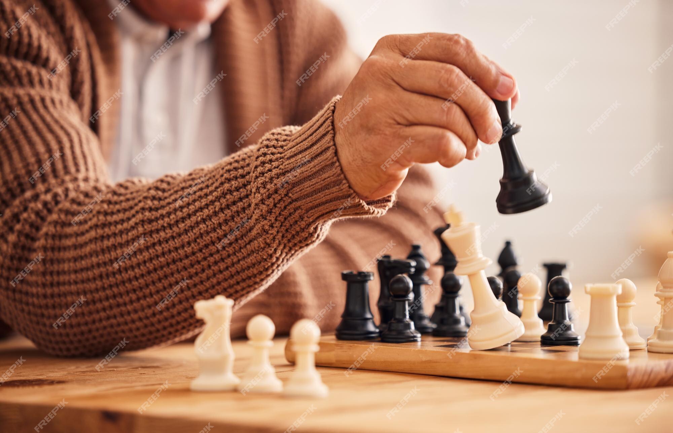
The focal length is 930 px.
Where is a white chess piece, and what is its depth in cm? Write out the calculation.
Position in the image: (486, 303)
Opposite edges: (451, 206), (500, 345)
Size in the image = sqrt((500 - 451)^2 + (345 - 206)^2) = 147 px
Actual size ≈ 9.6 cm
Depth = focal length * actual size / size in the image = 930 * 9.6 / 147 = 60.7 cm
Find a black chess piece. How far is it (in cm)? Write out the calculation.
Position in the image: (516, 171)
Opposite edges: (501, 101), (524, 211)
Size in the image = sqrt((524 - 501)^2 + (211 - 101)^2) = 112 px
Actual size ≈ 7.3 cm
Depth = focal length * actual size / size in the image = 930 * 7.3 / 112 = 60.6 cm
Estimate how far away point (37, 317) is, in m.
0.706
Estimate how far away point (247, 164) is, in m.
0.644
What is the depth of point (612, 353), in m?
0.546
